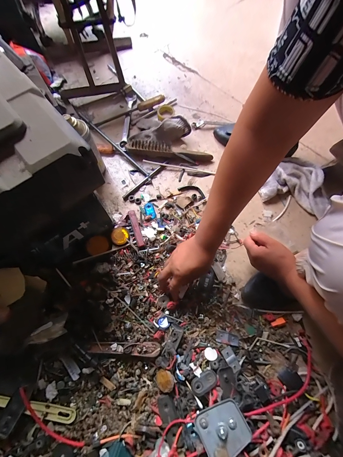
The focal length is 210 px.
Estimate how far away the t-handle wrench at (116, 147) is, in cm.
62.3
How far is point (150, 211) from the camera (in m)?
0.559
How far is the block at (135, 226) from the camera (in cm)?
52.9
